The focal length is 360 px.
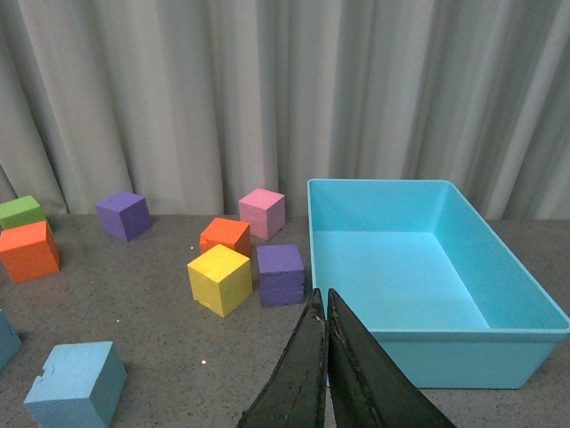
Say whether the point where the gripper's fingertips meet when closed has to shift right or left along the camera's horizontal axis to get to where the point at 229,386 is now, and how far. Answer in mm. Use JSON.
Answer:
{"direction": "left", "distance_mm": 69}

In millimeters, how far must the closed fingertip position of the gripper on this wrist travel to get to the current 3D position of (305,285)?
427

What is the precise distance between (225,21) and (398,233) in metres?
0.46

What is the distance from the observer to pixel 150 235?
0.64 meters

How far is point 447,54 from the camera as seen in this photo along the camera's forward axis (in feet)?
1.98

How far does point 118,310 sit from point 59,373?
0.493 feet

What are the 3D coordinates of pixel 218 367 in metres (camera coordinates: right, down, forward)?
(-0.077, 0.171, 0.404)

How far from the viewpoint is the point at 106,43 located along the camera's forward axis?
56.9cm

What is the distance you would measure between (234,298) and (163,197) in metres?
0.33

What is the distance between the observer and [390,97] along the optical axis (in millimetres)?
627

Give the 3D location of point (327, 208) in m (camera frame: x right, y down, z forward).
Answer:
(0.073, -0.018, 0.626)

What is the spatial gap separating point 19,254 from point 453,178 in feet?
2.44

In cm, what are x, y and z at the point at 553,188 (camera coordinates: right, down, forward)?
(51.5, -5.7, 67.5)

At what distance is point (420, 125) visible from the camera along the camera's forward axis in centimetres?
65.5

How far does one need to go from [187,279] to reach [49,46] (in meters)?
0.41

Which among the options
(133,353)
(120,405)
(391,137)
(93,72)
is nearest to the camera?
(120,405)

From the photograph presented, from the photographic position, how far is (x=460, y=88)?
622mm

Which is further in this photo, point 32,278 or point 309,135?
point 309,135

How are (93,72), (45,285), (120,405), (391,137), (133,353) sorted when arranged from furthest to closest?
1. (391,137)
2. (93,72)
3. (45,285)
4. (133,353)
5. (120,405)

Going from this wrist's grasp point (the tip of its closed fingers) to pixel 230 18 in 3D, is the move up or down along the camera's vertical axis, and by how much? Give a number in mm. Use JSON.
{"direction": "up", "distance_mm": 333}

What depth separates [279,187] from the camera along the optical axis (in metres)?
0.73

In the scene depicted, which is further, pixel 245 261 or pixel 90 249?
pixel 90 249

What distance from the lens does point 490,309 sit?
45.1cm

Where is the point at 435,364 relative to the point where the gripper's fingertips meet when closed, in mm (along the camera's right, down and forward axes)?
(141, 122, 248)

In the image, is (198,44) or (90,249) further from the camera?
(90,249)

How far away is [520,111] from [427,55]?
20.9cm

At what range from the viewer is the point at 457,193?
56.2cm
